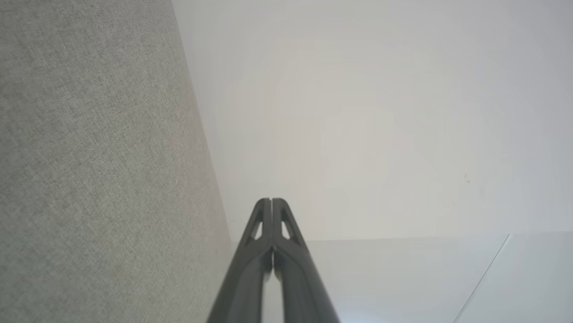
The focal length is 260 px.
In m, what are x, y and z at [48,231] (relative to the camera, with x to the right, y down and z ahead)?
(-0.132, 0.039, 0.129)

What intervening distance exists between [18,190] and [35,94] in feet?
0.169

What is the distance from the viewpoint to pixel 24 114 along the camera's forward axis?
0.393ft

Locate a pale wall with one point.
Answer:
[385, 113]

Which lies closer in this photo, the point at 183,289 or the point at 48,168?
the point at 48,168

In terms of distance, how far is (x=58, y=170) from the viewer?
138mm

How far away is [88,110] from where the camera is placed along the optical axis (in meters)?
0.161

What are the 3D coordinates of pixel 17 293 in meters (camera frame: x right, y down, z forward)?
(-0.133, 0.065, 0.111)

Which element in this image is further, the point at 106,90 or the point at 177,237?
the point at 177,237

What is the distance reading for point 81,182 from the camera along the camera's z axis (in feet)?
0.500

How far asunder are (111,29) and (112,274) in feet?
0.611

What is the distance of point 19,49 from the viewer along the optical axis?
118 millimetres

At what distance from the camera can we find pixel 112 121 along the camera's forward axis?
0.182 m

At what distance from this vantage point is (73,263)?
0.469 ft

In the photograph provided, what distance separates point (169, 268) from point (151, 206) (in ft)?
0.227

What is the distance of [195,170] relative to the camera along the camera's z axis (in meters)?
0.342

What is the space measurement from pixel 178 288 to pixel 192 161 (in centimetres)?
15.2

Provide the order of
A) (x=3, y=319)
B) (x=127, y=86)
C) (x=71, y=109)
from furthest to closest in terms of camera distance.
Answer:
1. (x=127, y=86)
2. (x=71, y=109)
3. (x=3, y=319)
